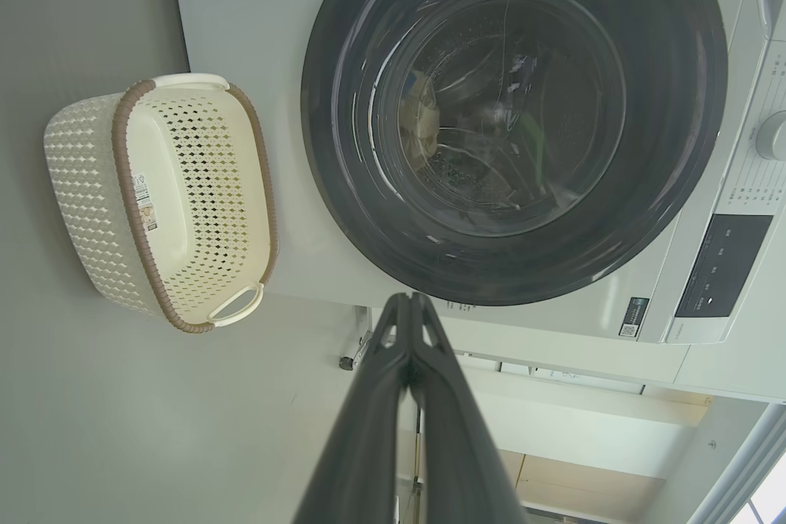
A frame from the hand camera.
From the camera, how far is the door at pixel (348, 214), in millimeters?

470

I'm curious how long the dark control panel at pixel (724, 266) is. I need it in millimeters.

144

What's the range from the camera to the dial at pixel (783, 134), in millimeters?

374

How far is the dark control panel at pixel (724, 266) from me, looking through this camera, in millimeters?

447

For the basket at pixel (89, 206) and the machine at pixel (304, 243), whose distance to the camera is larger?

machine

